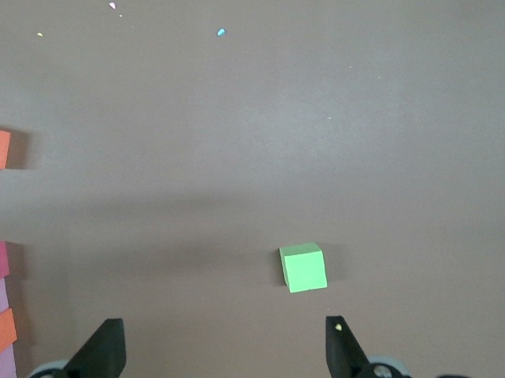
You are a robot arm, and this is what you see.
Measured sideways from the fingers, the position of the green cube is 9.7cm to the right.
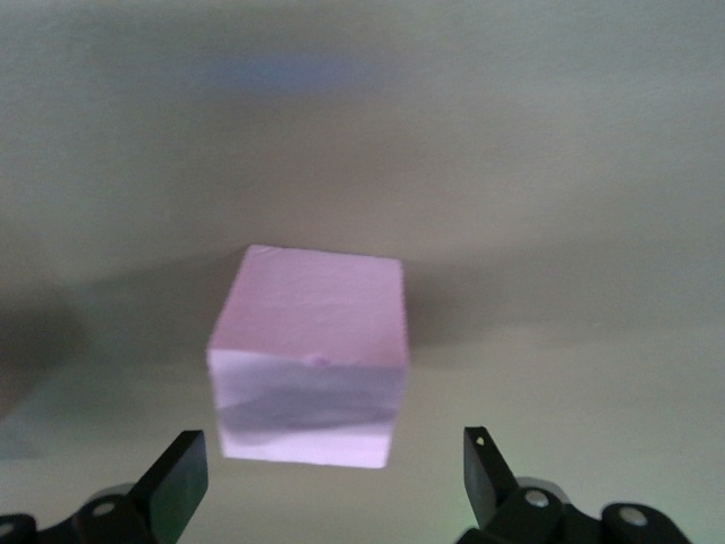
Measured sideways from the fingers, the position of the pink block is 0.7cm to the left.
